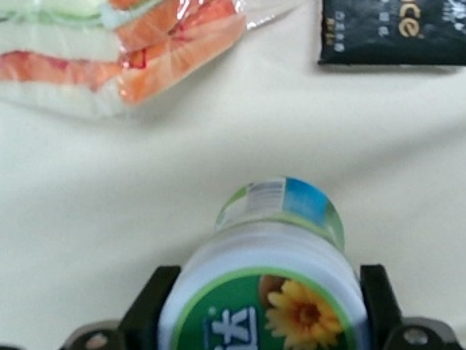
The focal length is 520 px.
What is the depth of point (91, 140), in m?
0.269
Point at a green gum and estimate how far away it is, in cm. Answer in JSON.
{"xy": [263, 322], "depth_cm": 12.5}
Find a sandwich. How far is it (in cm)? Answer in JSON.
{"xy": [100, 15], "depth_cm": 15.9}
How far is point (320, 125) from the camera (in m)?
0.268
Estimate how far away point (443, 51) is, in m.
0.236
